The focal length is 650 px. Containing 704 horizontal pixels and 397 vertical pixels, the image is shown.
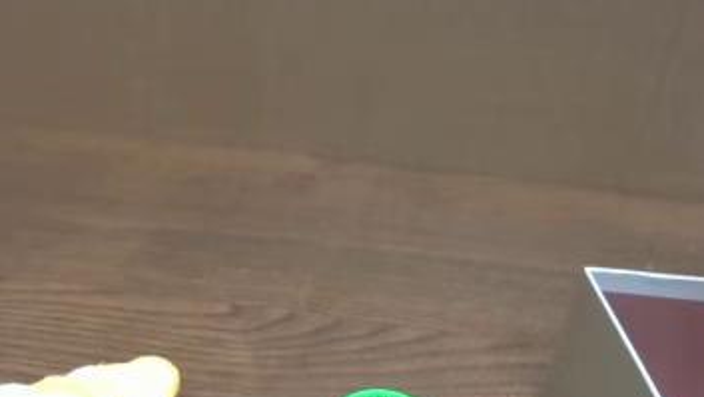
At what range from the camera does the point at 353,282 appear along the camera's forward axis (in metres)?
0.440

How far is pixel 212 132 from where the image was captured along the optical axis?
0.618 m

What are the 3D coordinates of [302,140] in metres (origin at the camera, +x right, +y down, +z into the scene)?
(-0.048, -0.054, 0.617)

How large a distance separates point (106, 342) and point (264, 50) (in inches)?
12.35

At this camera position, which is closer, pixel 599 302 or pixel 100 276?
pixel 599 302

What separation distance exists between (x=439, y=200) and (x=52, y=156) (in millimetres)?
343

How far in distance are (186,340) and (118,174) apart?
9.11 inches

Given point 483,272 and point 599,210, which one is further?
point 599,210

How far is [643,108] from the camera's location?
591 mm

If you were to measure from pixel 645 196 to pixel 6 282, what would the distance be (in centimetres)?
54.4

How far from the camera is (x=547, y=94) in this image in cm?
58.8

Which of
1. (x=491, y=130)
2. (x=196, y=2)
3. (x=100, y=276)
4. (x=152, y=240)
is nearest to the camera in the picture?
(x=100, y=276)

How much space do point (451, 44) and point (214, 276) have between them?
0.963 ft

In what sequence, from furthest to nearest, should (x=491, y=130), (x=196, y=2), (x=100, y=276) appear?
(x=491, y=130)
(x=196, y=2)
(x=100, y=276)

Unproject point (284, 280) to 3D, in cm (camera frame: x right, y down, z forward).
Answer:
(-4.6, 5.5, 43.3)

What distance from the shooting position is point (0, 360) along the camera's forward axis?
13.13 inches

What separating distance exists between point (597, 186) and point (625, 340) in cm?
39.3

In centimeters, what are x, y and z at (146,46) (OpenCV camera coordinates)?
(-18.5, -13.6, 58.3)

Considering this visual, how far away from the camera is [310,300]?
41.5cm

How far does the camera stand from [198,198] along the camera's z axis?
52.4 cm

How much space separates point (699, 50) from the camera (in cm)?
56.7

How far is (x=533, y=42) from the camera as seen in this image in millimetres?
569

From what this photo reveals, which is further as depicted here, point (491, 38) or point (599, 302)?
point (491, 38)
